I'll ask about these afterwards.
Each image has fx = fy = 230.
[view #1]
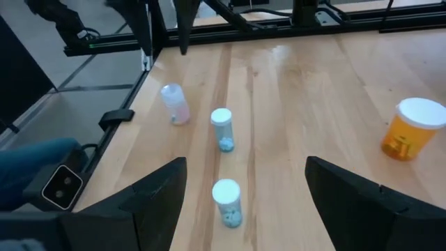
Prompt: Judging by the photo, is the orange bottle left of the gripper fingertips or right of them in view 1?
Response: right

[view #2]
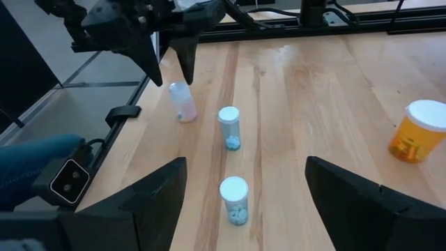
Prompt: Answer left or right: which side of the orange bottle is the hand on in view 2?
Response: left

